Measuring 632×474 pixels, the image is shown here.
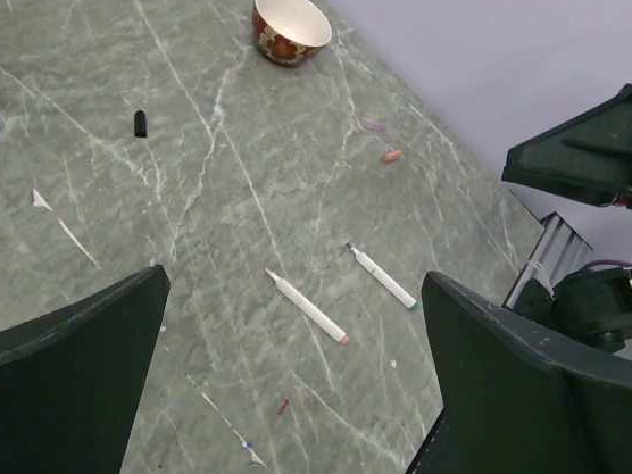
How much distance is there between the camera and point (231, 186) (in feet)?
1.638

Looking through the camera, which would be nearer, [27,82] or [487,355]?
[487,355]

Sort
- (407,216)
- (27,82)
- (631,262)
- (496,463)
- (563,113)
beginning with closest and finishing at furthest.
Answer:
(496,463) → (27,82) → (407,216) → (563,113) → (631,262)

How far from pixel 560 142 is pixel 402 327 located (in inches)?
11.39

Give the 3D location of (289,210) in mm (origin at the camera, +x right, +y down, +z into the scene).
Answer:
(-31, -31, 521)

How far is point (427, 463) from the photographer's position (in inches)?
17.58

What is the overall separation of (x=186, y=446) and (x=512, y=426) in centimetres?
33.7

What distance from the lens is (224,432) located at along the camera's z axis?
0.376 m

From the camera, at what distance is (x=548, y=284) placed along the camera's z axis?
0.677 meters

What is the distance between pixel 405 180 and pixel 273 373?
0.351m

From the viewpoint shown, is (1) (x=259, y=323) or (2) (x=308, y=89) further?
(2) (x=308, y=89)

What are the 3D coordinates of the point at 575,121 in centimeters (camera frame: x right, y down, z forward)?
(16.4, -7.3, 27.9)

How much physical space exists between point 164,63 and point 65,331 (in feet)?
1.731

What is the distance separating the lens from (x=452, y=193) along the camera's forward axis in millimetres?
681

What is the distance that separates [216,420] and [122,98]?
35.5 cm

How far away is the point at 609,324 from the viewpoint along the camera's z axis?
18.35 inches

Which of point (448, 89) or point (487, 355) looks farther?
point (448, 89)

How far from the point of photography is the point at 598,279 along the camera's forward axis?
49.0 cm

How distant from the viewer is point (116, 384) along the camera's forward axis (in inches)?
4.42

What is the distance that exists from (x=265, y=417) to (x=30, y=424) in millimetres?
343

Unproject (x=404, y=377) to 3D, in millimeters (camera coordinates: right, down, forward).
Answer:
(95, 152, 483)

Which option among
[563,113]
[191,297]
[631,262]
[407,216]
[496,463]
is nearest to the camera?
[496,463]

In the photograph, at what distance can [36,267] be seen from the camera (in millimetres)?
370
